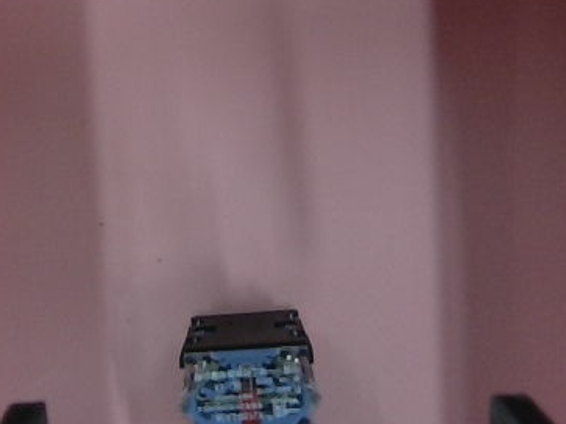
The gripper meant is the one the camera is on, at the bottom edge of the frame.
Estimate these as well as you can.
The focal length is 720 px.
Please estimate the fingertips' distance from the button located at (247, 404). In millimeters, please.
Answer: 27mm.
